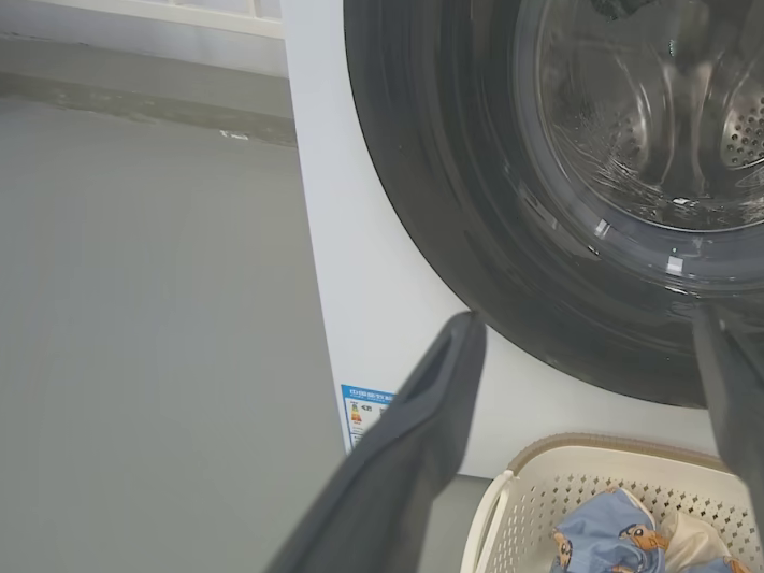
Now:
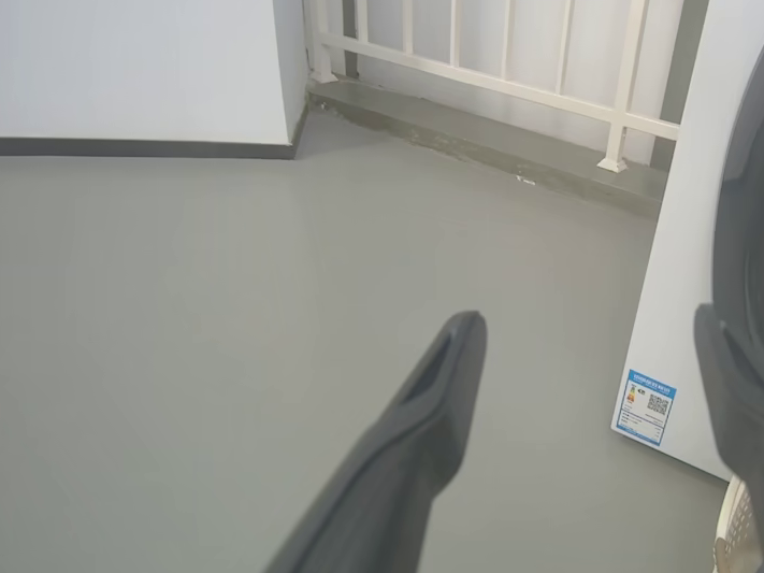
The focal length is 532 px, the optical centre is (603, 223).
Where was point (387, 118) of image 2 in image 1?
[17, 80]
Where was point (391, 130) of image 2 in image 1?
[31, 96]
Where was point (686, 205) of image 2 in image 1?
[351, 151]
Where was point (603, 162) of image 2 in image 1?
hidden
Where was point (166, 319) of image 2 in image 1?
out of view
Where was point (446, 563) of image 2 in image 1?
out of view
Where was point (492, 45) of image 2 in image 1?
out of view
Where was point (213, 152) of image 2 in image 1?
out of view
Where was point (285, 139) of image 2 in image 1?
out of view
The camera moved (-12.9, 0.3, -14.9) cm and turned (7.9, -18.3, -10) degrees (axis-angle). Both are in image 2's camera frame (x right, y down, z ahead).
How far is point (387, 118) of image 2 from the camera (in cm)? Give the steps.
In image 1: (17, 80)
Lens distortion: too large to triangulate
Depth ≈ 147.6 cm
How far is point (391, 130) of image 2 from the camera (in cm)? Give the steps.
In image 1: (31, 96)
Lens distortion: too large to triangulate
Depth ≈ 150.6 cm
